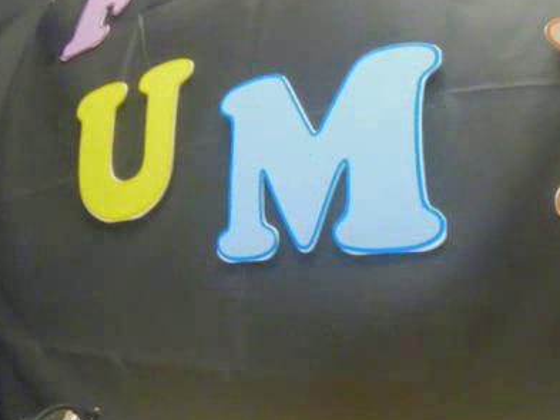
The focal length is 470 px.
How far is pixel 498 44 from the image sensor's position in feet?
1.71

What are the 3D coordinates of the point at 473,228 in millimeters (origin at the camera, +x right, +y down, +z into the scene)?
(228, 23, 506)

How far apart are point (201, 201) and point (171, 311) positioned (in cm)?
20.5

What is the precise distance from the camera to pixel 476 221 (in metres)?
0.51

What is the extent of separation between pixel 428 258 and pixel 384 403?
23.0cm

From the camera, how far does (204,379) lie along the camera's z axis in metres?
0.71

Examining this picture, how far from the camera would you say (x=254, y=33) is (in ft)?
2.48

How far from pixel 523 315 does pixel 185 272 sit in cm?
52.9

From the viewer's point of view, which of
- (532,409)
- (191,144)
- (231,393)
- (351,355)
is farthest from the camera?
(191,144)

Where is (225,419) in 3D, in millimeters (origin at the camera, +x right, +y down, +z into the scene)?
(-120, 364, 688)

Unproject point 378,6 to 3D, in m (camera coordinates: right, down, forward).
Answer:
(0.106, -0.352, 0.636)

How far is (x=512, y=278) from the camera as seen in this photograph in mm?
477

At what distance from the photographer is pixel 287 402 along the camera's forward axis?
62.8cm

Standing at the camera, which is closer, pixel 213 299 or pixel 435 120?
pixel 435 120

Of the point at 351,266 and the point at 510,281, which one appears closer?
the point at 510,281

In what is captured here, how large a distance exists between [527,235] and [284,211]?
1.101 feet

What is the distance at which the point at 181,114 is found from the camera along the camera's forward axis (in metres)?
0.81

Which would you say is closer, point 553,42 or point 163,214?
point 553,42

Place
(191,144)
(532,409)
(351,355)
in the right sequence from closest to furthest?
(532,409) → (351,355) → (191,144)

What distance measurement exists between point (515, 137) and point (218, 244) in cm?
46.3

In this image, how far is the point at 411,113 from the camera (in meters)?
0.56

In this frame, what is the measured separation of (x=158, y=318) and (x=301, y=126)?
1.395 feet

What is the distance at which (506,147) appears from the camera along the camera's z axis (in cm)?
49.5
